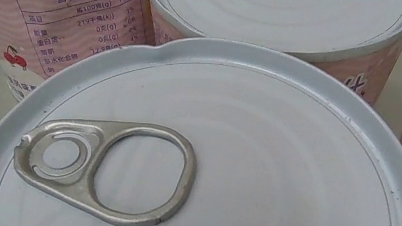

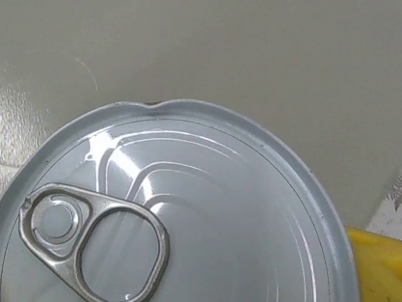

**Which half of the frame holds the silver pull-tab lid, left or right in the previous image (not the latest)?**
Left.

